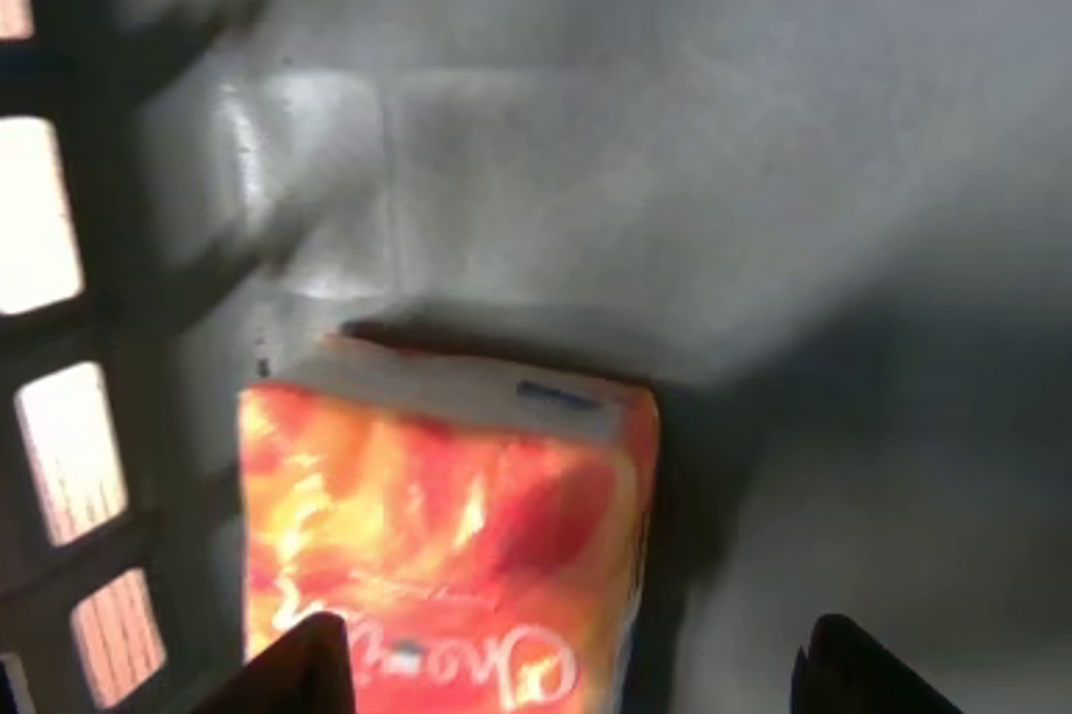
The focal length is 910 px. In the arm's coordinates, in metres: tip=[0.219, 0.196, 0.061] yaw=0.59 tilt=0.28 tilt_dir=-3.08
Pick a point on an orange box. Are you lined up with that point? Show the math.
Orange box: pixel (445, 470)
Spot straight below the gripper: (595, 575)
Offset right in the image ≈ -0.019 m
Offset up in the image ≈ 0.011 m
Image right, in the arm's axes = (cos(yaw), sin(yaw)) = (cos(0.59), sin(0.59)) = (0.831, 0.556)
Image up, in the arm's axes = (-sin(yaw), cos(yaw)) = (-0.556, 0.831)
Move = offset right × image right + offset up × image up = -0.019 × (0.831, 0.556) + 0.011 × (-0.556, 0.831) = (-0.022, -0.001) m
Target = tip + move = (0.219, 0.196) + (-0.022, -0.001) = (0.197, 0.195) m
Distance to move = √((-0.022)² + (-0.001)²) = 0.022 m
Lined up (within 0.02 m)? 0.022 ≥ 0.02, so no
